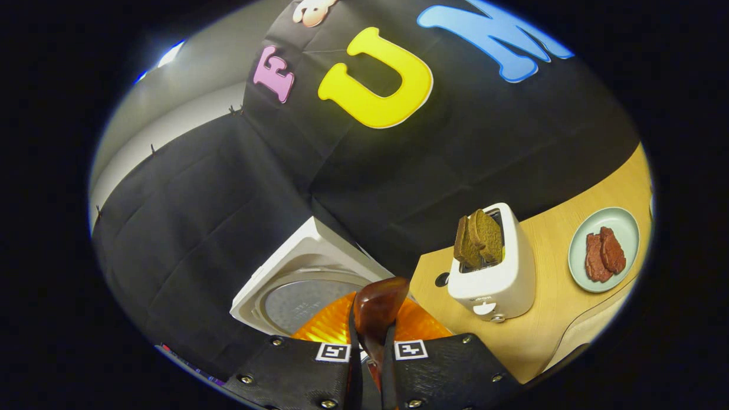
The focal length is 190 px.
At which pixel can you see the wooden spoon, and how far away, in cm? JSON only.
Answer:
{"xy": [376, 310], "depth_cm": 8.3}

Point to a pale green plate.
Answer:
[604,249]

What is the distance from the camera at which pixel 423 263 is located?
0.614m

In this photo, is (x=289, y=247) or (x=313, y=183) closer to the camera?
(x=289, y=247)

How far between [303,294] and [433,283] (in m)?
0.468

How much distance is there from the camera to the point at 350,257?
0.163 metres

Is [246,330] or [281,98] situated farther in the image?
[246,330]

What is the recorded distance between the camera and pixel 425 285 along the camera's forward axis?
528mm

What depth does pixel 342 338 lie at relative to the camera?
7.2 cm

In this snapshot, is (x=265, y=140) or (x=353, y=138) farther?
(x=265, y=140)

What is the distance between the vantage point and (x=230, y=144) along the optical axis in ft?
2.594

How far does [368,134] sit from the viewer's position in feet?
1.636

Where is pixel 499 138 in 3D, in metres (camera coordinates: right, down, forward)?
(0.301, -0.174, 0.318)

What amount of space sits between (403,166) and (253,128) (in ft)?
2.717

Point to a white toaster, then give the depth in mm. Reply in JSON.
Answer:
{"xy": [491, 278], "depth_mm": 201}

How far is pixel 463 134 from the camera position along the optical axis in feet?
1.196

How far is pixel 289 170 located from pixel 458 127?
2.315ft

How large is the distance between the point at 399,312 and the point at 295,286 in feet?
0.388

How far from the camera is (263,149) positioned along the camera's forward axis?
820mm

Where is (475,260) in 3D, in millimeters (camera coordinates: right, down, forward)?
(174, 98, 248)
